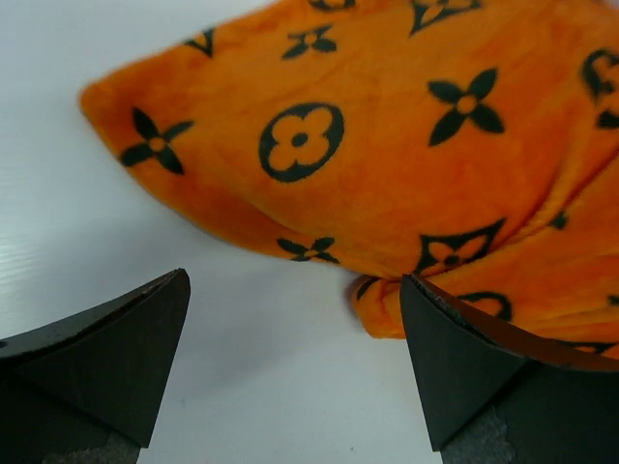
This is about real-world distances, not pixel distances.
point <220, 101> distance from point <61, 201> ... 11 centimetres
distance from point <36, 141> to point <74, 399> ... 19 centimetres
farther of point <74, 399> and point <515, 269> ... point <515, 269>
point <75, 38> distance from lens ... 22 centimetres
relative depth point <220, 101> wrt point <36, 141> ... 4 centimetres
